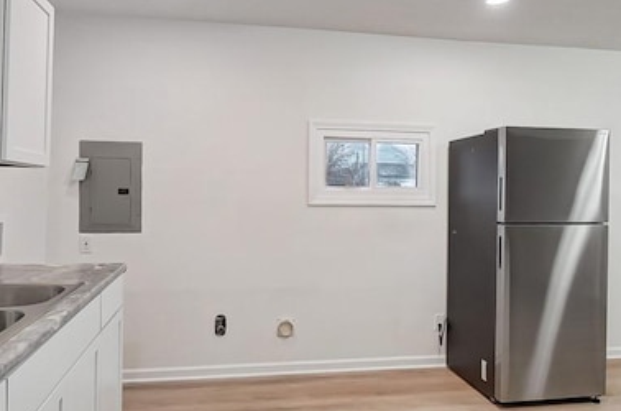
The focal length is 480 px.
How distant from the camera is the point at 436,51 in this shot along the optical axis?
11.8 ft

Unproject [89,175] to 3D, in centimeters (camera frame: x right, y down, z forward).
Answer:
(-148, -21, 327)

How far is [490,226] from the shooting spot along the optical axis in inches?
118

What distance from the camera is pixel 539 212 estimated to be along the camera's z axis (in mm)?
2905

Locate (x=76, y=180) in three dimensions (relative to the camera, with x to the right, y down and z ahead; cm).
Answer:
(-156, -17, 324)

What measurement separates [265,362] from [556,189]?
2.28m

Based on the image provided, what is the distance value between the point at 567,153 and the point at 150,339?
118 inches

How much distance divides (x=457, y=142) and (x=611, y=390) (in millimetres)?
1992

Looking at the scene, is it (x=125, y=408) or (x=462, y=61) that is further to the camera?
(x=462, y=61)

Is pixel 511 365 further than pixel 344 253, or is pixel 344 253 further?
pixel 344 253

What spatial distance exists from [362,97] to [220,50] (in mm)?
1067

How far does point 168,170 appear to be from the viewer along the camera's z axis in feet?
11.0

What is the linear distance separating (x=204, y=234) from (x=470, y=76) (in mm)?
2337

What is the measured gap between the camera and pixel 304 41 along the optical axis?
11.3ft

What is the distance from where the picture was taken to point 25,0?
201 cm

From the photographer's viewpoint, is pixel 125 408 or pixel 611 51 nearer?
pixel 125 408

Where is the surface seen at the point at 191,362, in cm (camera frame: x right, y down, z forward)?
(-82, 109, 337)

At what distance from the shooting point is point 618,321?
382 cm

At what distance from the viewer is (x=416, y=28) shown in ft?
11.1

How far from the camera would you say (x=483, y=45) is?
3657mm

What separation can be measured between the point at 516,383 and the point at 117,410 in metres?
2.27
